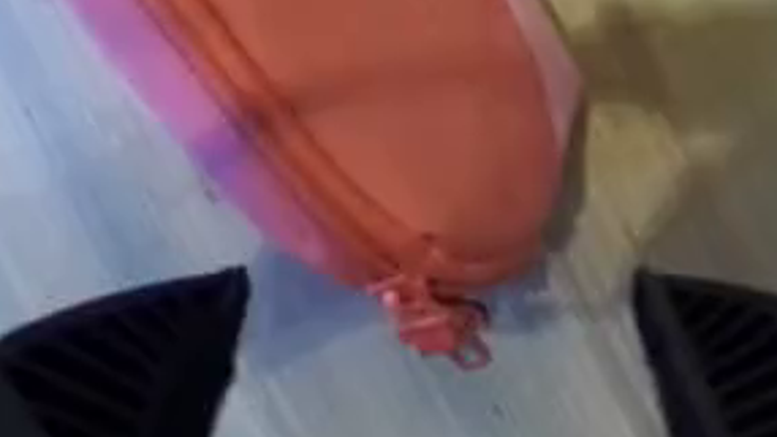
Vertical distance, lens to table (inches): 9
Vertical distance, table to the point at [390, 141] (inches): 3
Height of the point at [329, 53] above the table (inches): 3
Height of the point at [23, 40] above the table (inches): 0
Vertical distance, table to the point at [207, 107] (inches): 3
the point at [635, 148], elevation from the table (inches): 0
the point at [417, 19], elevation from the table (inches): 2
